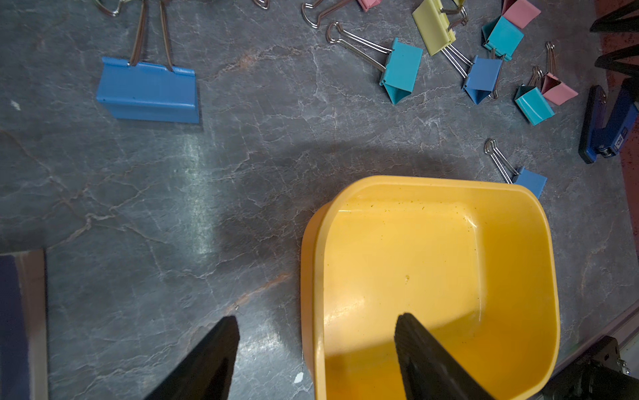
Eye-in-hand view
(1) What is the real-world size of the light blue clip at [502, 35] at its longest?
A) 5.2 cm
B) 1.3 cm
C) 10.4 cm
D) 2.6 cm
Solution: A) 5.2 cm
